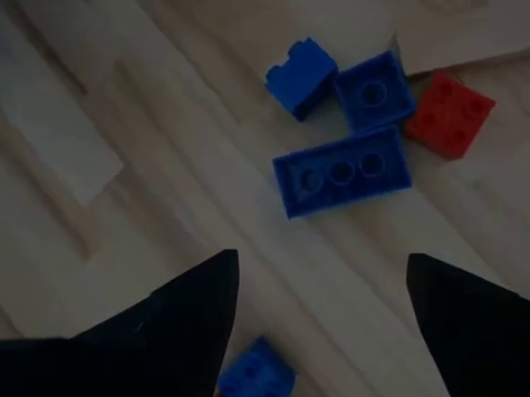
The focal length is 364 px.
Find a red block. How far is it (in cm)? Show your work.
Location: (449, 111)
Endpoints: (418, 100), (477, 134)
Size in pixels = √((477 - 418)² + (134 - 100)²) = 68 px
Actual size ≈ 3.2 cm
Distance from the camera = focal length × actual size / size in pixels = 364 × 3.2 / 68 = 17.1 cm
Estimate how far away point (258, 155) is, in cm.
20.9
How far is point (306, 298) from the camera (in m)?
0.209
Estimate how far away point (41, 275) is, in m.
0.236
